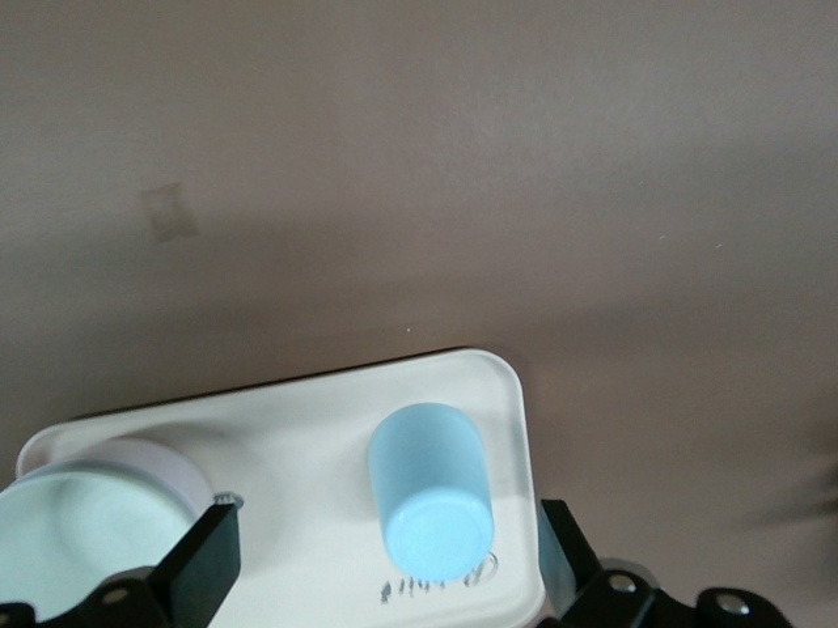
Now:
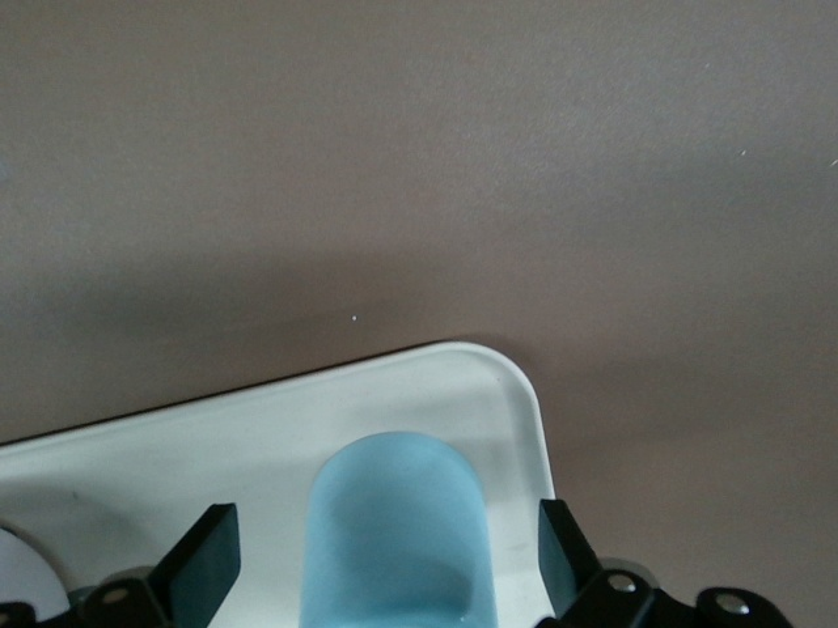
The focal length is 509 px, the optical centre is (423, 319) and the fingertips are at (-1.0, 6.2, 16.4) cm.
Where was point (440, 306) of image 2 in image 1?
[464, 322]
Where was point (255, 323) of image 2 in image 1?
[344, 330]
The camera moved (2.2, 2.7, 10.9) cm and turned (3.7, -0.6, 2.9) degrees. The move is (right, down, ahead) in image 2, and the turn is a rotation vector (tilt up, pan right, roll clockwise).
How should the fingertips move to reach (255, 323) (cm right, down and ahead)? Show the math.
In image 1: (344, 330)
Lens distortion: small
Without the rotation = (344, 330) rotated by (-3.7, 0.6, -2.9) degrees = (351, 367)
Disparity in x = 351 - 255 = 96 px
Pixels from centre = 351 - 423 = -72 px
Depth = (focal length * move right - pixels from centre * move ahead) / disparity = (509 * 2.2 - (-72) * 10.9) / 96 = (1119.8 - (-784.8)) / 96 = 1904.6 / 96 = 19.8 cm
Right of the camera = (x - centre x) * depth / focal length = (255 - 423) * 19.8 / 509 = -6.5 cm
Down from the camera = (y - centre y) * depth / focal length = (323 - 319) * 19.8 / 509 = 0.2 cm
Offset = (right, down, depth) - fingertips = (-6.5, 0.2, 19.8) - (-1.0, 6.2, 16.4) = (-5.5, -6.0, 3.4) cm
If I closed now, would that point be between the fingertips? no
